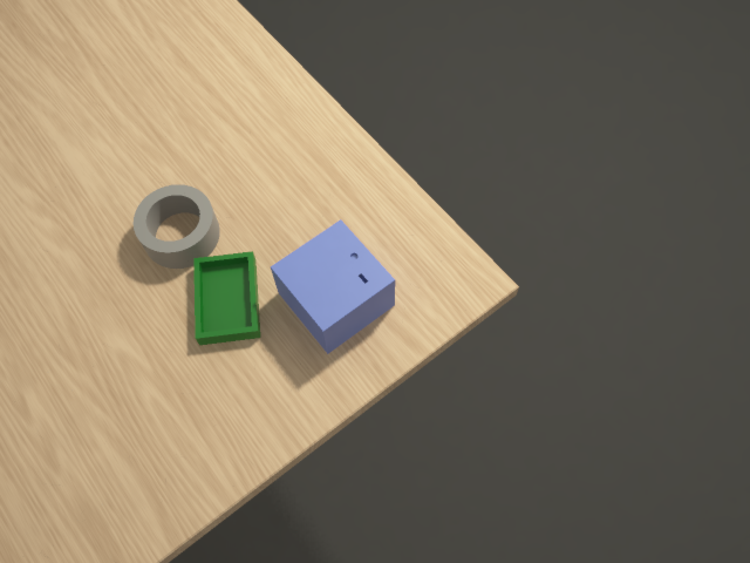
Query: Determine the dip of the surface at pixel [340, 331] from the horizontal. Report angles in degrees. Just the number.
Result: 90
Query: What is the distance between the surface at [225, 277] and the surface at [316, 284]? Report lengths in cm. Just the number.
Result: 16.1
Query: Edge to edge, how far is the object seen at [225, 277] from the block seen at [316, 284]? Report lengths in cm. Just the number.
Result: 2.8
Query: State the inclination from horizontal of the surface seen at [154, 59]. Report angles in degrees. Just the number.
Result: 0
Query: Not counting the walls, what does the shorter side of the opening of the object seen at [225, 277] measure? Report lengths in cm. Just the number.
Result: 6.8
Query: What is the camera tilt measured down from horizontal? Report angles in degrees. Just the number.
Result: 63
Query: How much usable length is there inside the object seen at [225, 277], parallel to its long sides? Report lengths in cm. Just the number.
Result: 10.7
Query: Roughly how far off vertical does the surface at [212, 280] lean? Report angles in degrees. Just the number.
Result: 90
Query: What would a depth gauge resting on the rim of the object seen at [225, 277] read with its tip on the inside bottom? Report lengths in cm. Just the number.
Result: 1.7
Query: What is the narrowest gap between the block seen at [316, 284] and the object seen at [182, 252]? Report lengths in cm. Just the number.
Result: 12.0
